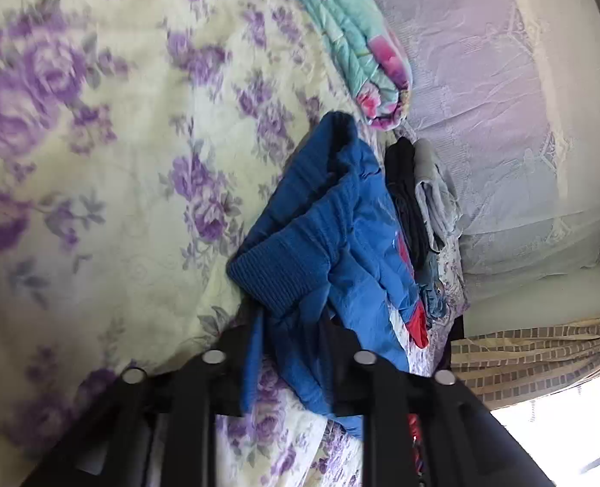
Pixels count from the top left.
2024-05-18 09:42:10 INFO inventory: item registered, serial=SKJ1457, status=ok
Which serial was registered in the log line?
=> SKJ1457
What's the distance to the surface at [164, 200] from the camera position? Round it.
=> Approximately 8 centimeters.
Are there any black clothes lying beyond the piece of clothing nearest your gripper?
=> Yes, there are.
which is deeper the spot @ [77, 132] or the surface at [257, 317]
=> The surface at [257, 317].
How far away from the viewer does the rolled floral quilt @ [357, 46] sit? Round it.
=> Approximately 34 centimeters.
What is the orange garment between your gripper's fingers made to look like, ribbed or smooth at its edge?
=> It's blue, not orange, and its edge is ribbed.
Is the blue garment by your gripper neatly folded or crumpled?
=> The blue garment is crumpled and bunched up.
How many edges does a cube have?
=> A cube has twelve edges.
